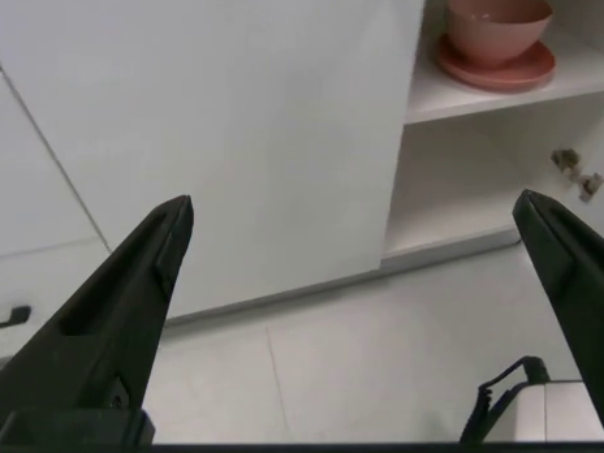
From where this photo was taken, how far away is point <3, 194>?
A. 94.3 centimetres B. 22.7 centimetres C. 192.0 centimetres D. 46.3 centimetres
D
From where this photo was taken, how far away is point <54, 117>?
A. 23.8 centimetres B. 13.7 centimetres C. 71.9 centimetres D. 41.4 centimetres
D
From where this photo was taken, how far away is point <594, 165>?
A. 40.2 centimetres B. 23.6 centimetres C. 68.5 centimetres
C
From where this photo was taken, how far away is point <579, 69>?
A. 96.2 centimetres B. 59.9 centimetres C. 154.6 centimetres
B
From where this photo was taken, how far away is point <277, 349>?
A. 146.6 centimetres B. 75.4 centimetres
B
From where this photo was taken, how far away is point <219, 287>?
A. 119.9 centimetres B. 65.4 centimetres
B
